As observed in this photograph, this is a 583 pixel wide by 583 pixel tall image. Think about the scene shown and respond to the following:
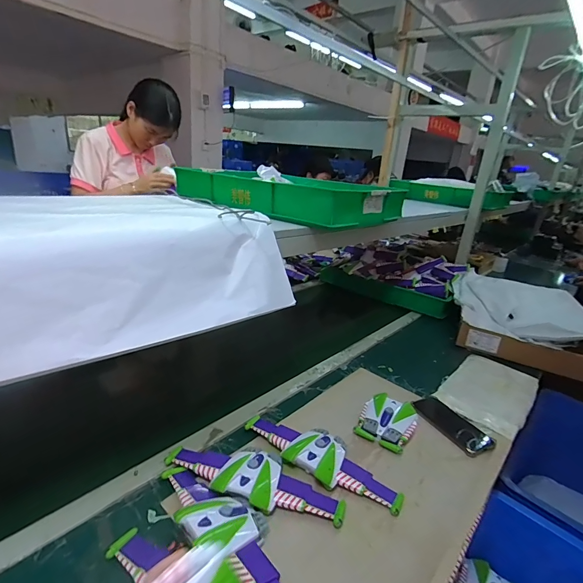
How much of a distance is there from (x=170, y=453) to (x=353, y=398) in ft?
1.356

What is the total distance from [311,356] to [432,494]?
1.141m

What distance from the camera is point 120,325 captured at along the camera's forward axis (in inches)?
17.35

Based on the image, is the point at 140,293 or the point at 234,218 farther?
the point at 234,218

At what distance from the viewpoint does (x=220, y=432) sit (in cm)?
66.1

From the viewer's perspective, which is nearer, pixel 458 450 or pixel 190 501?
pixel 190 501

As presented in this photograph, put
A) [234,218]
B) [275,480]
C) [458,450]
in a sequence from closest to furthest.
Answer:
[275,480] < [234,218] < [458,450]

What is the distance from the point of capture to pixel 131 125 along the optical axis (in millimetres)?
1215

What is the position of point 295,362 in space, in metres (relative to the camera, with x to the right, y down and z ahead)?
(0.020, 0.350, 1.742)

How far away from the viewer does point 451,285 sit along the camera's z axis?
1.363 m

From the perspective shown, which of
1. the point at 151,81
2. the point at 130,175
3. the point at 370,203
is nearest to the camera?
the point at 370,203

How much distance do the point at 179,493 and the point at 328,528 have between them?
221 mm

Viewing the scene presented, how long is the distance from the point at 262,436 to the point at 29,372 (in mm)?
396

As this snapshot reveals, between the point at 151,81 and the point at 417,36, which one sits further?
the point at 417,36

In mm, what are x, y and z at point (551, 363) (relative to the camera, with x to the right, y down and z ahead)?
(701, 194, 949)

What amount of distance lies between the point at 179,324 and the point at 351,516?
1.223 ft

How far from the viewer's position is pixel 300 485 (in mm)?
543

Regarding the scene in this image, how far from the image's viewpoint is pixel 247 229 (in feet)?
1.960

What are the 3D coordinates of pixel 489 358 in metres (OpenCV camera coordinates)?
(0.578, 0.194, 1.023)

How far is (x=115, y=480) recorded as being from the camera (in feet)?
1.798

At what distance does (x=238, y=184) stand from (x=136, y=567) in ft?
2.341

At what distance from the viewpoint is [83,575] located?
423 mm

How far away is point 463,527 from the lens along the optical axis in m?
0.532
